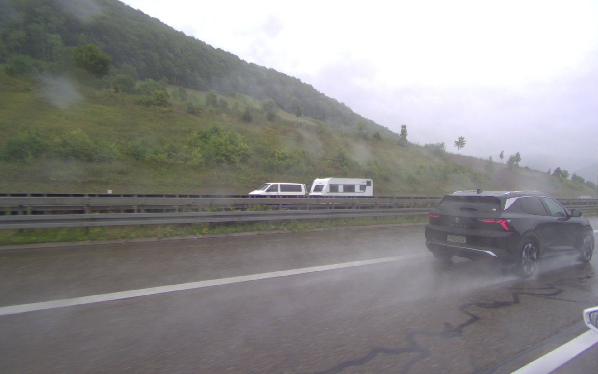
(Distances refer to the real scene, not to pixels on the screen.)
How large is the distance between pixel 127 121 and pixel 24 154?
15.8 m

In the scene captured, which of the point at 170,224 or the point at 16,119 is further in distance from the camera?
the point at 16,119

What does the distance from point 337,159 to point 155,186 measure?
2762 cm

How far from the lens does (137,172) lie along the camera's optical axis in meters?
29.8

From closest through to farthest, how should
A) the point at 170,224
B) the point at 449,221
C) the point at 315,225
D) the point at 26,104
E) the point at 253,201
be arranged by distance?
the point at 449,221
the point at 170,224
the point at 253,201
the point at 315,225
the point at 26,104

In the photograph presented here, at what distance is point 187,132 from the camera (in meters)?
42.6

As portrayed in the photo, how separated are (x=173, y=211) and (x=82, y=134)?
93.9ft

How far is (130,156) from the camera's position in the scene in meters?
32.8

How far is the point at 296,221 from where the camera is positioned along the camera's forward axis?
37.2 ft

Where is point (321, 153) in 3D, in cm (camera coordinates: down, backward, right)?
(-558, -4942, 333)

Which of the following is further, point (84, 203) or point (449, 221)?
point (84, 203)

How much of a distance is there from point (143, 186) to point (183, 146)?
1069 cm

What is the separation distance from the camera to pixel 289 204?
13135 mm

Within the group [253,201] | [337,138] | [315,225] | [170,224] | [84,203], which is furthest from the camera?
[337,138]

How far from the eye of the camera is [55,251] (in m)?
7.73

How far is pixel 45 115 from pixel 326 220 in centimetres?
4030

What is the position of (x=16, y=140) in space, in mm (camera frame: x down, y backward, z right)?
(-4074, -26538, -24596)

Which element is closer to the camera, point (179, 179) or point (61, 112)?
point (179, 179)

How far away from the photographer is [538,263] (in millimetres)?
5806

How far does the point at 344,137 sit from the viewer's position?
65.7m

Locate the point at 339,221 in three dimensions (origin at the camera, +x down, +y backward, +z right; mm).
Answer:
(1249, -12350, 1555)

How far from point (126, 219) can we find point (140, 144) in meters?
29.1

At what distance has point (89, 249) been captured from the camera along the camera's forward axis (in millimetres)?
8010
